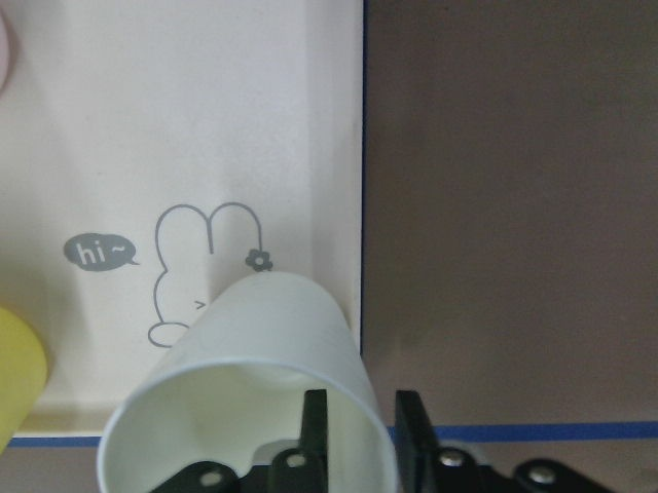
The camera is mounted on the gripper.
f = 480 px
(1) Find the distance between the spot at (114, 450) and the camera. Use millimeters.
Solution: 128 millimeters
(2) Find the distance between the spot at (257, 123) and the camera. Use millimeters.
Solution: 174 millimeters
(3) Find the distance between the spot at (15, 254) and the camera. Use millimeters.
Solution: 189 millimeters
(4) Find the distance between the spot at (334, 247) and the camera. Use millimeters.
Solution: 189 millimeters
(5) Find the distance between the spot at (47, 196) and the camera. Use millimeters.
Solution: 182 millimeters
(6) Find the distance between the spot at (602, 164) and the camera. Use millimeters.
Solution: 183 millimeters
